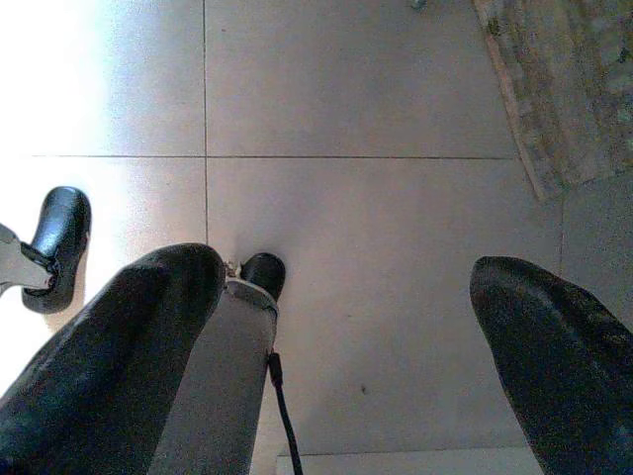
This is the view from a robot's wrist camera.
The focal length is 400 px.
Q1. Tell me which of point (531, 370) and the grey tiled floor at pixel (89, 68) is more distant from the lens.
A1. Farther: the grey tiled floor at pixel (89, 68)

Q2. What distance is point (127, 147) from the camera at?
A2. The depth is 0.593 m.

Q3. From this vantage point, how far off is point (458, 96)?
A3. About 0.613 m.

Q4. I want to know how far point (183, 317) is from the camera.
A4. It's about 0.081 m away.

